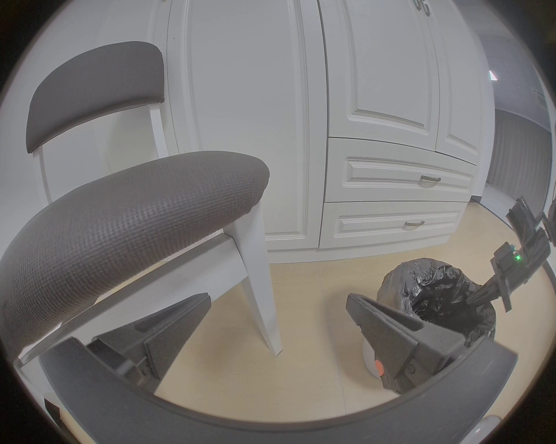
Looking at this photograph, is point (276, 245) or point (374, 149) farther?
point (276, 245)

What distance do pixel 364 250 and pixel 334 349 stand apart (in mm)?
383

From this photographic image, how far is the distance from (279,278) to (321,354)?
283 millimetres

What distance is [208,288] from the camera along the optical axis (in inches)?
3.78

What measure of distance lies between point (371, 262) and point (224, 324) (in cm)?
58.7

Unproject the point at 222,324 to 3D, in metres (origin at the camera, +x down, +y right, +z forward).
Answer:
(0.306, -0.165, 0.383)

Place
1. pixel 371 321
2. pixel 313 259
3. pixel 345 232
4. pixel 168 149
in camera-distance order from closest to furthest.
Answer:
pixel 371 321 < pixel 168 149 < pixel 345 232 < pixel 313 259

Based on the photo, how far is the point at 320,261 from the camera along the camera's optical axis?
0.577 meters

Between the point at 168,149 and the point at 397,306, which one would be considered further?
the point at 168,149

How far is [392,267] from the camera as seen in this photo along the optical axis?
1.653ft

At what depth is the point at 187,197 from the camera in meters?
0.052

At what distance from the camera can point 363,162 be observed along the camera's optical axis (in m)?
0.364

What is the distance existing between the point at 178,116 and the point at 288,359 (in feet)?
2.260

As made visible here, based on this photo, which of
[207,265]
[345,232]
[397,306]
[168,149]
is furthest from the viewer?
[345,232]

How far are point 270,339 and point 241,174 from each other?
0.927 ft

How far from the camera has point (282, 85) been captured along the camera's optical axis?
271mm

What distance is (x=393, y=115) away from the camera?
0.287 meters

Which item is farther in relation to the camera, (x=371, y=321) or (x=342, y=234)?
(x=342, y=234)

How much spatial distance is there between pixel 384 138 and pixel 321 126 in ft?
0.601

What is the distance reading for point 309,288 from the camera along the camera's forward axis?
0.481 meters

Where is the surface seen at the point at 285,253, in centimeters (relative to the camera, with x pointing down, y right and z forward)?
(11.4, 2.8, 55.0)

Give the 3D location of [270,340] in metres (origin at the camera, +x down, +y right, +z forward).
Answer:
(0.217, -0.013, 0.231)

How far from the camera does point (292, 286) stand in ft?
1.620
